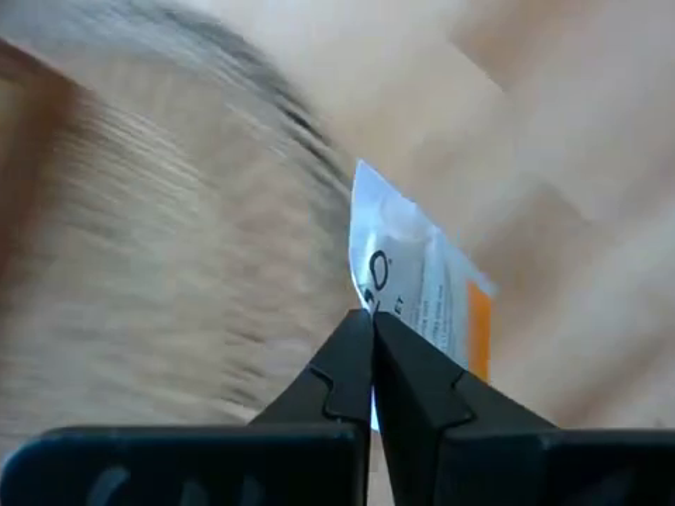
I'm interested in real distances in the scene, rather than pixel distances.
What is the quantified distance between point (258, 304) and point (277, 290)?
1.2 centimetres

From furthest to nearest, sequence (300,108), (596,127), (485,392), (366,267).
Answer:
1. (300,108)
2. (596,127)
3. (366,267)
4. (485,392)

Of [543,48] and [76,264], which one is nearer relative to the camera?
[543,48]

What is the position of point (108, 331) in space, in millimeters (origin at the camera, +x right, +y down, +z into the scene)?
(-110, 38, 218)

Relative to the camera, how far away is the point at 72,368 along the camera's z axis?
8.66 inches

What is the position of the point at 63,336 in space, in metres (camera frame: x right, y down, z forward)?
(-0.135, 0.041, 0.222)

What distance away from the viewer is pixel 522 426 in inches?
2.28

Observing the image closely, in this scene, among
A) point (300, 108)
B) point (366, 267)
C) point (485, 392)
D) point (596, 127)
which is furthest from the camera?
point (300, 108)

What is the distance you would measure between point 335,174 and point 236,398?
0.362ft

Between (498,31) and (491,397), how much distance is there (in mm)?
185

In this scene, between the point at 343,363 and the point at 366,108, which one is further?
the point at 366,108

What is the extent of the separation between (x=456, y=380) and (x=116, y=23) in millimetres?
251

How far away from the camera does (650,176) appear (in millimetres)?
183

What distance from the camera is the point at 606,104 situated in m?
0.189

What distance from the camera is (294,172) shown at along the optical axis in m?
0.207

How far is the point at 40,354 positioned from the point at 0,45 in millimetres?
161

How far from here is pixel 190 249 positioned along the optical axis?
0.214m

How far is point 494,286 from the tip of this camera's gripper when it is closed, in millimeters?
97

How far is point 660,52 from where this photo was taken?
18.6 centimetres

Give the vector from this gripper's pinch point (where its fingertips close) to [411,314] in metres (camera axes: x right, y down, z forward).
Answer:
(0.009, -0.005, 0.004)

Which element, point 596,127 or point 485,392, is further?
point 596,127

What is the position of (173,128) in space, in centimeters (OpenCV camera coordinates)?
(-8.0, -6.1, 22.3)

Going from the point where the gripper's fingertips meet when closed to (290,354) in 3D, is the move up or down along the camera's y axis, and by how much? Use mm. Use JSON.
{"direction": "down", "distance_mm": 25}

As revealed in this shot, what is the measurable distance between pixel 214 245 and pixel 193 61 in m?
0.091

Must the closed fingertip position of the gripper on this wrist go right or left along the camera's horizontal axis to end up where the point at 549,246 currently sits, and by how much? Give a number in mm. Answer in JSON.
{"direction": "right", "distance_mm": 78}

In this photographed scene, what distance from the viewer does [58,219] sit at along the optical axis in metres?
0.229

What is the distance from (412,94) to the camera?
20.5 cm
